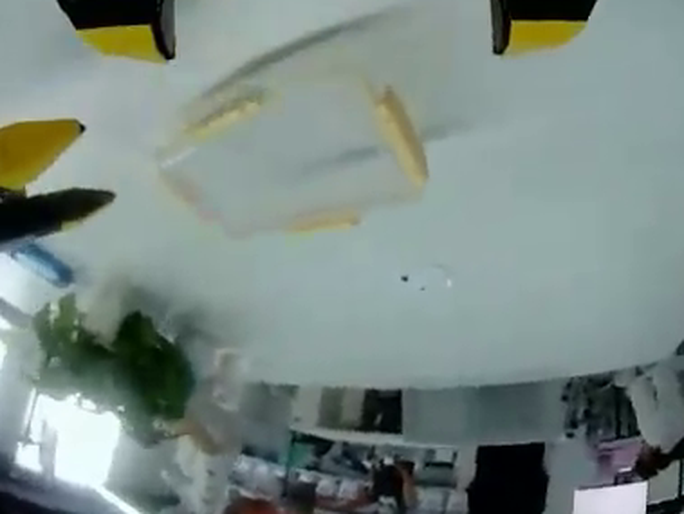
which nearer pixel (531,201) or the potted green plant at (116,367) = pixel (531,201)
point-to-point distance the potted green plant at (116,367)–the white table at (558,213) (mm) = 719
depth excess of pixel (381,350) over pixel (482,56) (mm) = 520
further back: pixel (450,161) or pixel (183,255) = pixel (183,255)
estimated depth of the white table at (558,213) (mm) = 324
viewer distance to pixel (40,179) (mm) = 400
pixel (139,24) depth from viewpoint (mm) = 71
